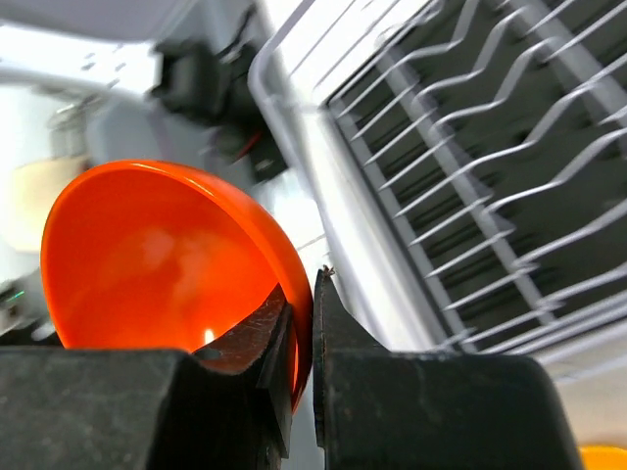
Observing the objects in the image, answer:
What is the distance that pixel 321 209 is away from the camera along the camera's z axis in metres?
0.46

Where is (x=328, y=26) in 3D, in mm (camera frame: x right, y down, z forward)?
(9, -249, 462)

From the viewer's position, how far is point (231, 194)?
0.12 meters

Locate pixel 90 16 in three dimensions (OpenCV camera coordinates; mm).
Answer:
(-390, -367, 644)

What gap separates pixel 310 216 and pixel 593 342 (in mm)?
306

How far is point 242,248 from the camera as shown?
0.539 ft

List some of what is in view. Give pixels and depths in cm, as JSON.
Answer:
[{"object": "bowl", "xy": [157, 255], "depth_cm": 17.5}]

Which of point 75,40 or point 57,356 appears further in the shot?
point 75,40

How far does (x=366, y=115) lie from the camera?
370 millimetres

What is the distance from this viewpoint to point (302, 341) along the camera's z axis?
11.1 cm

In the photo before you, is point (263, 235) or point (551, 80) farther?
point (551, 80)

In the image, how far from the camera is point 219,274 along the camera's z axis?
17.4 centimetres

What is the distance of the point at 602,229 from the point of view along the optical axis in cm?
25.9

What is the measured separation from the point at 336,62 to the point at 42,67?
0.31 m

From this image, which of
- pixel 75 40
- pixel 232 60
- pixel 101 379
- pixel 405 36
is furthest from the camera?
pixel 232 60

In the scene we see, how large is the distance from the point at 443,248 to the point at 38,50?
1.422 ft

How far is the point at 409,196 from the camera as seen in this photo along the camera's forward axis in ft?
1.11

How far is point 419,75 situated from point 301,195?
0.675ft
